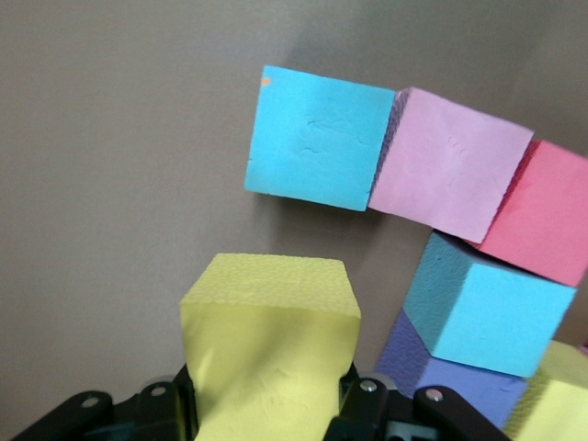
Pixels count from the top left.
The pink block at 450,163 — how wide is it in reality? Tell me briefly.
About 6.3 cm.
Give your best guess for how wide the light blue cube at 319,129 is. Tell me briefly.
Maybe 5.9 cm.
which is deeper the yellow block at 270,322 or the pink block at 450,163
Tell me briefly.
Farther: the pink block
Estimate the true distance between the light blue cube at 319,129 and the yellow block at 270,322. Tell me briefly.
Close to 9.0 cm.
